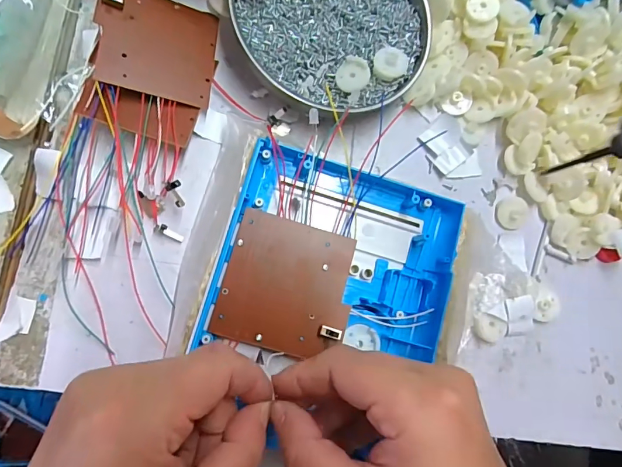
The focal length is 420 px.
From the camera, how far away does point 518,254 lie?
1.013 feet

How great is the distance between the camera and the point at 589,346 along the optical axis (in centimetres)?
30.8

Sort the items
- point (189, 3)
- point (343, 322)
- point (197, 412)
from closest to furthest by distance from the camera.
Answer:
point (197, 412) → point (343, 322) → point (189, 3)

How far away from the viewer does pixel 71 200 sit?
26.2 centimetres

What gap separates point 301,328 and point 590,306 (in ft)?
0.722

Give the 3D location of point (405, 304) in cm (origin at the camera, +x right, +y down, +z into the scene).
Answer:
(5.8, 4.3, 25.8)

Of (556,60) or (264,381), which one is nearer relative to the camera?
(264,381)

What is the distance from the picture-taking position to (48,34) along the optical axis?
0.264m

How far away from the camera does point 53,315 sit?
0.839ft

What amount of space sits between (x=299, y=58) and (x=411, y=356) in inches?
8.14

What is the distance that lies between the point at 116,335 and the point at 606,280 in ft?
1.135

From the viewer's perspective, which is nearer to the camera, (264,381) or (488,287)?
(264,381)

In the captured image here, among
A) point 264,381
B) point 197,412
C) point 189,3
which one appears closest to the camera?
point 197,412

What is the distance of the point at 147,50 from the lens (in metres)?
0.267

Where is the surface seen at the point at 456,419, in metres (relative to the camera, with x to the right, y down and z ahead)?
(0.053, 0.068, 0.155)

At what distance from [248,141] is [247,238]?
58 millimetres

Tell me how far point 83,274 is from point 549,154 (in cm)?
32.4

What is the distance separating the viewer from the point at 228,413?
19.1cm

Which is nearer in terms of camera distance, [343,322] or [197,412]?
[197,412]

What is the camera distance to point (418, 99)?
11.80 inches

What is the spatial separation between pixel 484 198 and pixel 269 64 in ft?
0.590

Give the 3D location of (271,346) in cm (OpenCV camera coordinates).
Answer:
(-2.2, 6.2, 23.5)

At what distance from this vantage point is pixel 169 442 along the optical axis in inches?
6.00
